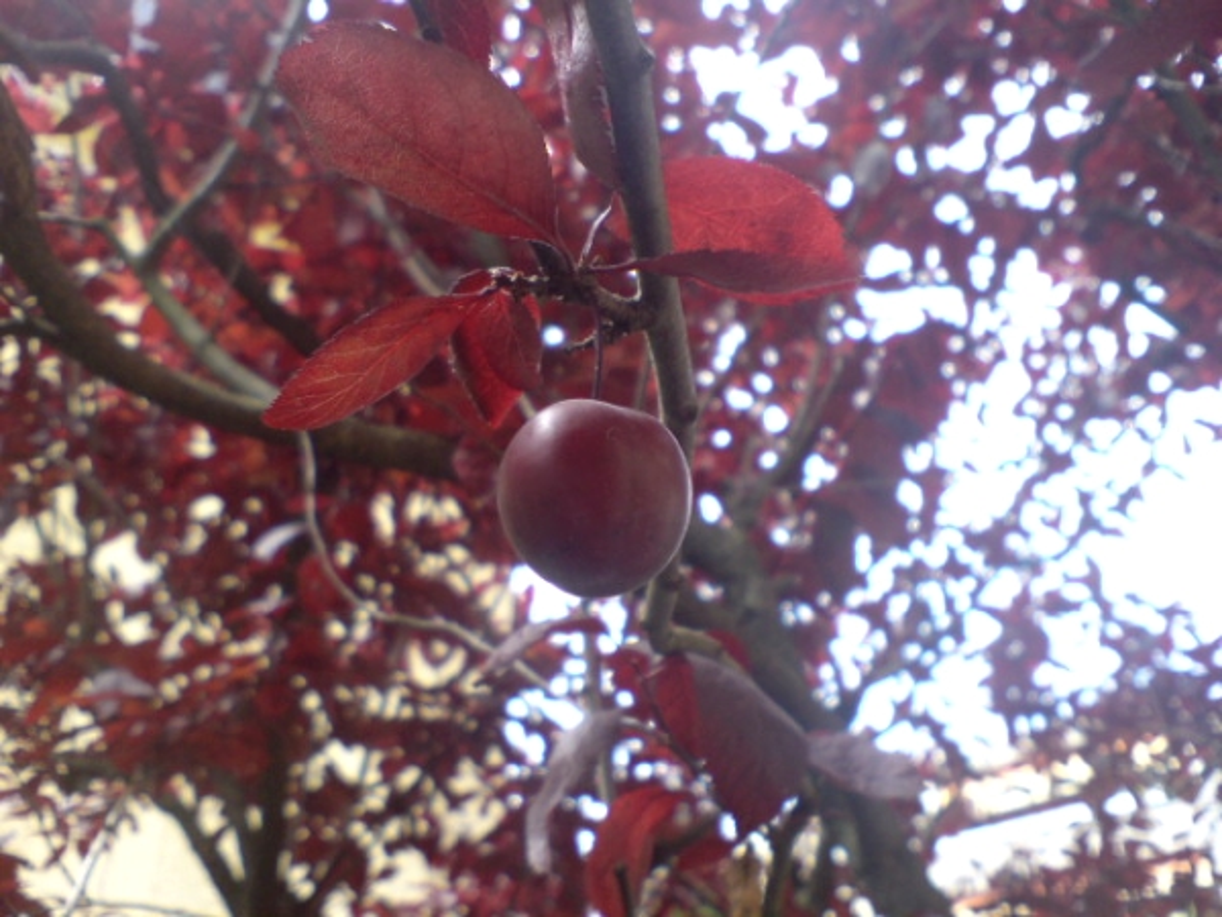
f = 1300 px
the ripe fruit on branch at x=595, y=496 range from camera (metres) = 0.18
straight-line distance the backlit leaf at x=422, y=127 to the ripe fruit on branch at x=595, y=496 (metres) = 0.05
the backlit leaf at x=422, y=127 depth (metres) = 0.16
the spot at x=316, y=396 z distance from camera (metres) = 0.18
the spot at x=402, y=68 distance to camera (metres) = 0.15
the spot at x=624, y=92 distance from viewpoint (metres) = 0.16
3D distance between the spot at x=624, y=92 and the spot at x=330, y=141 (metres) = 0.04
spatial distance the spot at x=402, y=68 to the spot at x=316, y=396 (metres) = 0.05
